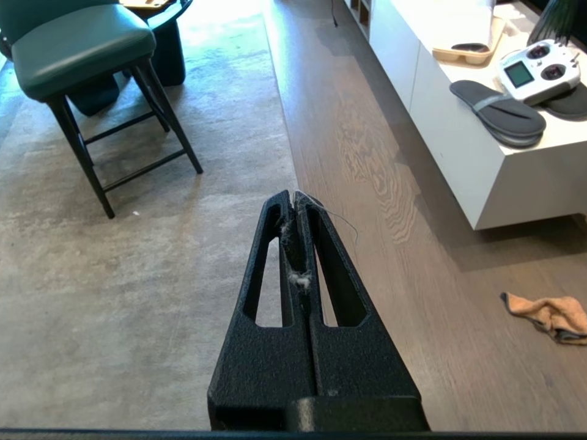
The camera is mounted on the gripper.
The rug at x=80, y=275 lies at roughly 136 centimetres from the camera.
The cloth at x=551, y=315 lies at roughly 110 centimetres from the camera.
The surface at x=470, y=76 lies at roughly 118 centimetres from the camera.
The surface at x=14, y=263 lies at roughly 143 centimetres from the camera.
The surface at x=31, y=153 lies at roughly 186 centimetres from the camera.
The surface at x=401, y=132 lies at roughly 168 centimetres from the camera.
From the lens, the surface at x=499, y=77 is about 112 centimetres away.
